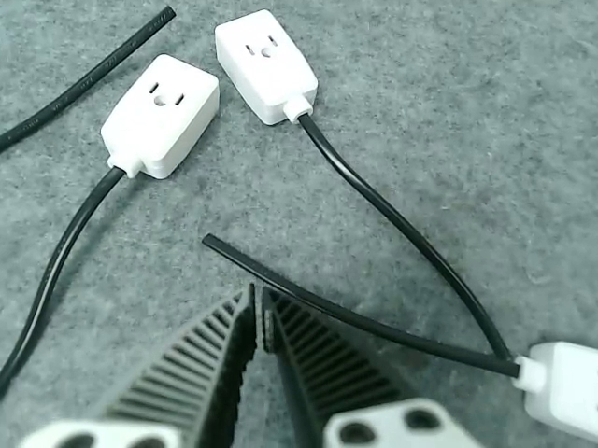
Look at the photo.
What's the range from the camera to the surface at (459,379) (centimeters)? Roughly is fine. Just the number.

16

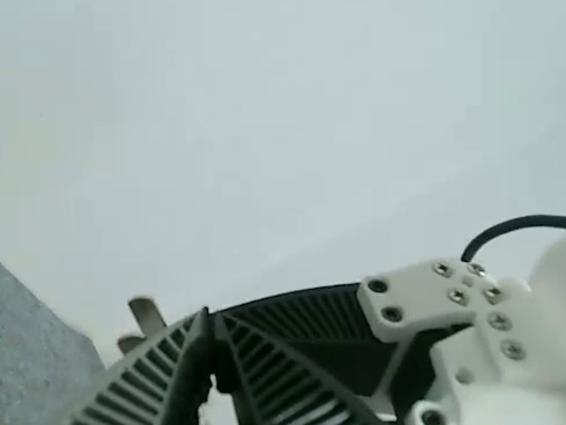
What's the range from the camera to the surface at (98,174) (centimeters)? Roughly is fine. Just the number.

54

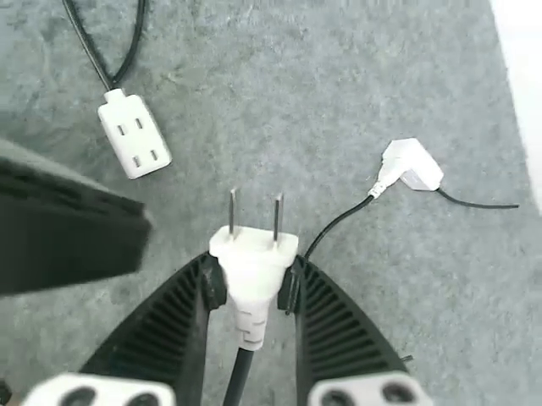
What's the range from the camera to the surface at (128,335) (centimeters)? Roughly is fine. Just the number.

9

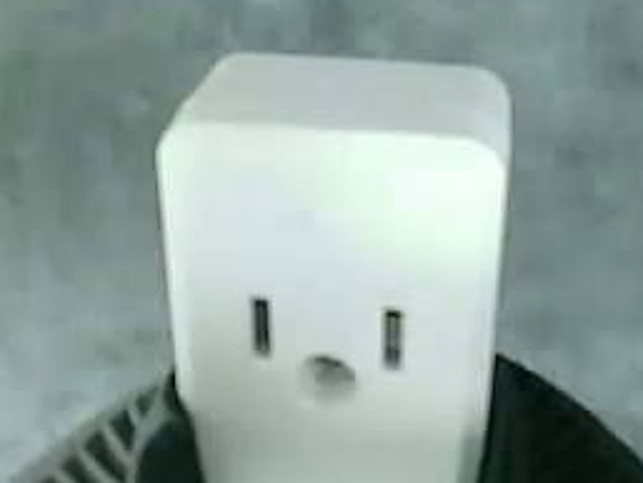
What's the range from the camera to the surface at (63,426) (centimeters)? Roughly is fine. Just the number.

20

